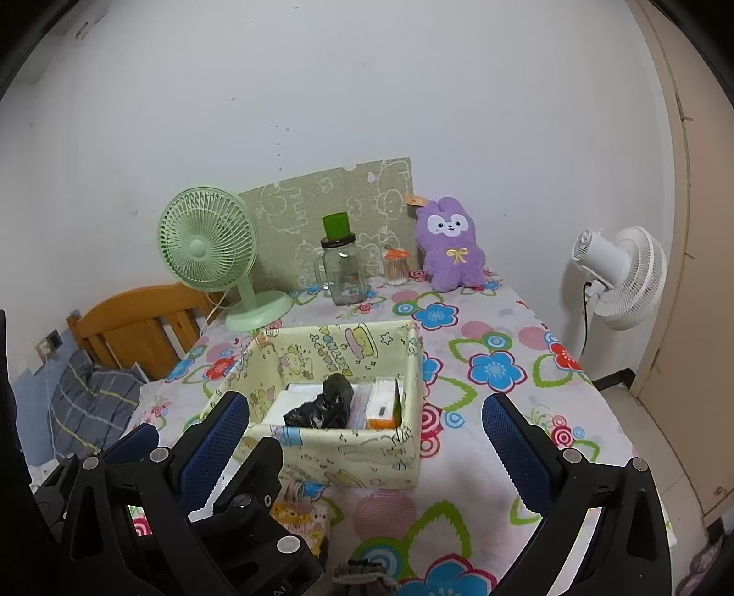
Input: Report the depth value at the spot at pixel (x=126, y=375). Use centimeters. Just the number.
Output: 75.0
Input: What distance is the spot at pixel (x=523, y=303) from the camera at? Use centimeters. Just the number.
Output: 47.0
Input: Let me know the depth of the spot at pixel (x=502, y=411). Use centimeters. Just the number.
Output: 9.1
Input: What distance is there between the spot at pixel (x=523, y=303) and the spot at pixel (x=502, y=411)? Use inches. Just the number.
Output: 17.9
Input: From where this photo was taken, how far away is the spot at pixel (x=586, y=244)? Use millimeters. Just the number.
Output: 514
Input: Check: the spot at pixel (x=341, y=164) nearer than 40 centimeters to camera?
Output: no
